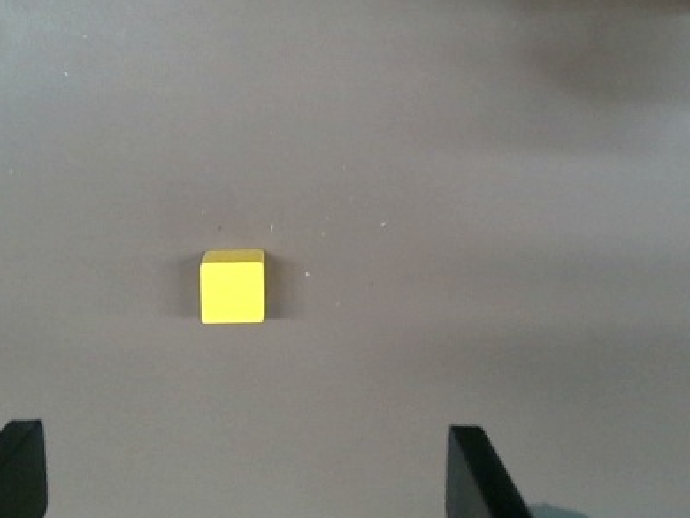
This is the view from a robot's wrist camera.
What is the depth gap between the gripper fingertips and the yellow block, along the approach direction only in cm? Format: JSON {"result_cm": 37.1}
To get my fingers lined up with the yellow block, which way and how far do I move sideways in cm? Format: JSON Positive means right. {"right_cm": -3.7}
